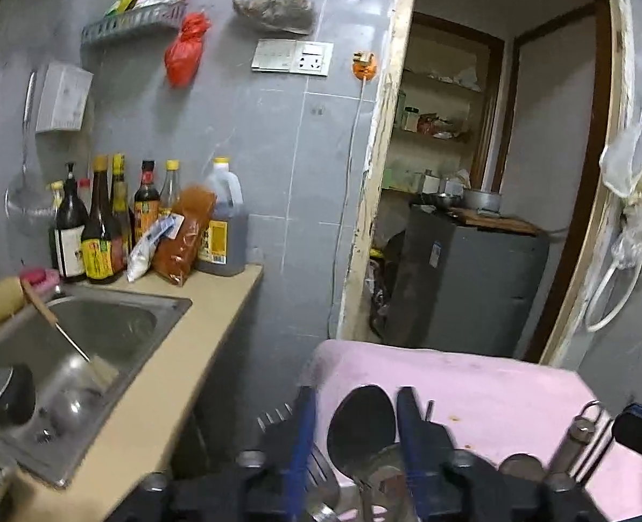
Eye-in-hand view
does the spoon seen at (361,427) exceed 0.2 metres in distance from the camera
no
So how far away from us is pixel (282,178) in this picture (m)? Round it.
About 0.73 metres from the camera.
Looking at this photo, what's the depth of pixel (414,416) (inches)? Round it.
It's roughly 4 inches from the lens.
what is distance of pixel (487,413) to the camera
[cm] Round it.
Somewhere near 36 centimetres.
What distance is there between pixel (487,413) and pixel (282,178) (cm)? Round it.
~61 centimetres
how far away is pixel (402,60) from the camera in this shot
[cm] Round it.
The camera is 65 centimetres from pixel (402,60).
